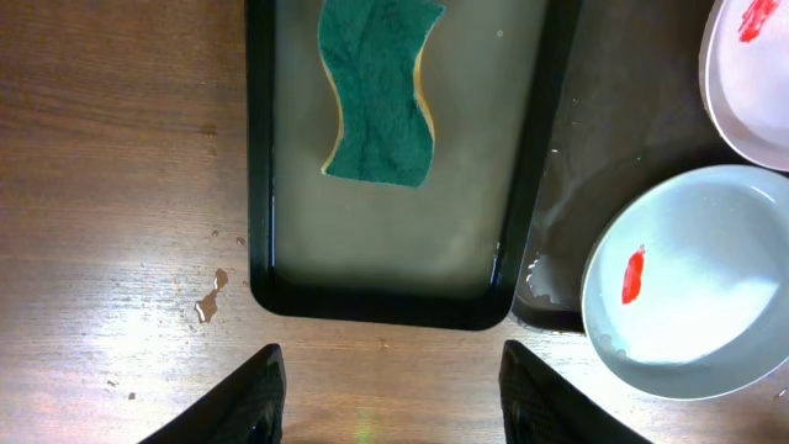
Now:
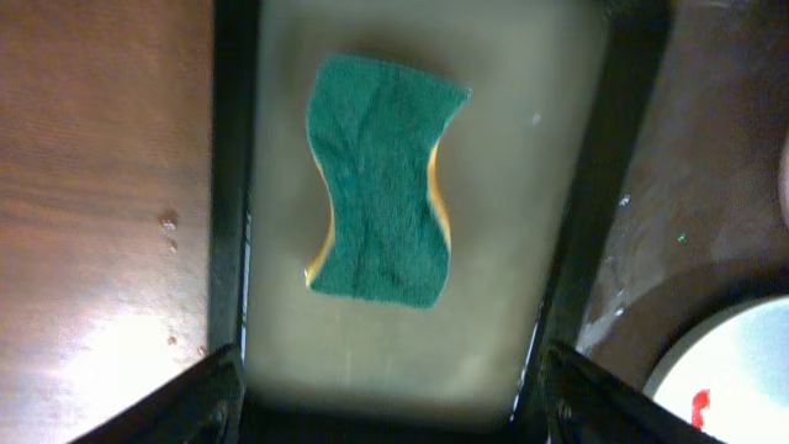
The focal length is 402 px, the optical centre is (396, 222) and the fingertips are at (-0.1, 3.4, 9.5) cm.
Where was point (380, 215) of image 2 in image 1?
[377, 112]
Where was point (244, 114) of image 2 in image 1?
[268, 38]
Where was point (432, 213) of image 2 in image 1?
[418, 109]
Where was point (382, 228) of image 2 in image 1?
[380, 123]
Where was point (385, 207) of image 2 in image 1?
[381, 105]
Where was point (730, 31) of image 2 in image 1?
out of view
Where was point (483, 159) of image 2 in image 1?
[459, 69]
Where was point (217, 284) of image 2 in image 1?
[253, 169]
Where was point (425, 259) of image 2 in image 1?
[414, 146]
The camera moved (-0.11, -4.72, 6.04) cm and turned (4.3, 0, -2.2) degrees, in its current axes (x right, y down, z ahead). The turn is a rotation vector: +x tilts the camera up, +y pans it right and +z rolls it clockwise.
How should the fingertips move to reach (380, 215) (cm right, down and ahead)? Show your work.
Same point in image 1: (377, 112)
Lens distortion: small
With the camera's turn undone = (377, 112) rotated by (-4.3, 0, 2.2) degrees = (381, 143)
Disparity in y = 143 - 215 = -72 px
Pixels from centre = 143 - 222 = -79 px
Depth = (focal length * move down - pixels from centre * move ahead) / disparity = (402 * (-4.72) - (-79) * 6.04) / (-72) = (-1897.44 - (-477.16)) / (-72) = -1420.28 / (-72) = 19.7 cm
Right of the camera = (x - centre x) * depth / focal length = (380 - 396) * 19.7 / 402 = -0.8 cm
Down from the camera = (y - centre y) * depth / focal length = (215 - 222) * 19.7 / 402 = -0.3 cm
From the fingertips = (right, down, depth) - fingertips = (-0.8, -0.3, 19.7) - (-0.1, 3.4, 9.5) = (-0.7, -3.7, 10.2) cm
If I closed now, would that point be between the fingertips? no
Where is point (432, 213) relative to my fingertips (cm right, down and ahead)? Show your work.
Same point in image 1: (418, 109)
Lens distortion: small
With the camera's turn undone = (418, 109) rotated by (-4.3, 0, 2.2) degrees = (421, 142)
Disparity in y = 142 - 213 = -71 px
Pixels from centre = 142 - 222 = -80 px
Depth = (focal length * move down - pixels from centre * move ahead) / disparity = (402 * (-4.72) - (-80) * 6.04) / (-71) = (-1897.44 - (-483.2)) / (-71) = -1414.24 / (-71) = 19.9 cm
Right of the camera = (x - centre x) * depth / focal length = (432 - 396) * 19.9 / 402 = 1.8 cm
Down from the camera = (y - centre y) * depth / focal length = (213 - 222) * 19.9 / 402 = -0.4 cm
From the fingertips = (right, down, depth) - fingertips = (1.8, -0.4, 19.9) - (-0.1, 3.4, 9.5) = (1.9, -3.8, 10.4) cm
If I closed now, would that point be between the fingertips? no
